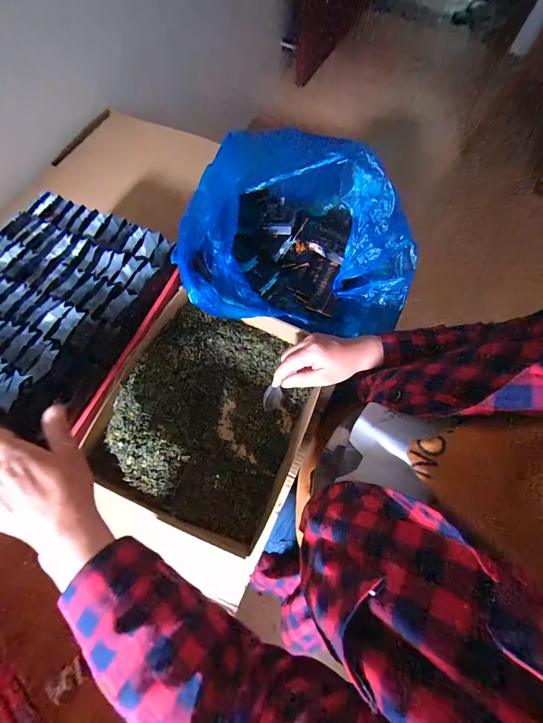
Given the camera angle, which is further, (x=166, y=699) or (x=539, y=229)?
(x=539, y=229)

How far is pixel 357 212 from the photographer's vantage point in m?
0.424

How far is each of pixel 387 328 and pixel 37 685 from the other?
898 millimetres

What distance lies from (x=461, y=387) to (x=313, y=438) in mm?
291

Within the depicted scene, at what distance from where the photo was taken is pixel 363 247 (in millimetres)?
454

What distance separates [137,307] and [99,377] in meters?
0.115

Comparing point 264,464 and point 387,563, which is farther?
point 264,464

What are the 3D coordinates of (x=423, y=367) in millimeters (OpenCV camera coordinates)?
(165, 7, 317)

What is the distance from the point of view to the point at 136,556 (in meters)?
0.284

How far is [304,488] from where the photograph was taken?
49.2 cm

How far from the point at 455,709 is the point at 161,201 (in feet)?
3.574

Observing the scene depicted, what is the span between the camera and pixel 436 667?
154mm

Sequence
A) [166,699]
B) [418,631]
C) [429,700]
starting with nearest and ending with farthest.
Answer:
[429,700] < [418,631] < [166,699]

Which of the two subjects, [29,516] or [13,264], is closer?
[29,516]

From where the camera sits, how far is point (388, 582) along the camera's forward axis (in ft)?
0.655

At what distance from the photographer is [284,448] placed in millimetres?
484

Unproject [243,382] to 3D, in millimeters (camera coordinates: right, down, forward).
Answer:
(-48, 36, 506)

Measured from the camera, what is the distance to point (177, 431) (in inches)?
17.26

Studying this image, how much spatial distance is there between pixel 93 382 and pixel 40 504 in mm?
174

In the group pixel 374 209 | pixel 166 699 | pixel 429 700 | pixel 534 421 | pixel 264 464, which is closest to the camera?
pixel 429 700

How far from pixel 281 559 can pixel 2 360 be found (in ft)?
1.707

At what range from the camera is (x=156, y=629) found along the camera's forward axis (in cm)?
24.8

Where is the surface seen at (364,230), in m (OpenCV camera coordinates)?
(0.138, -0.195, 0.435)
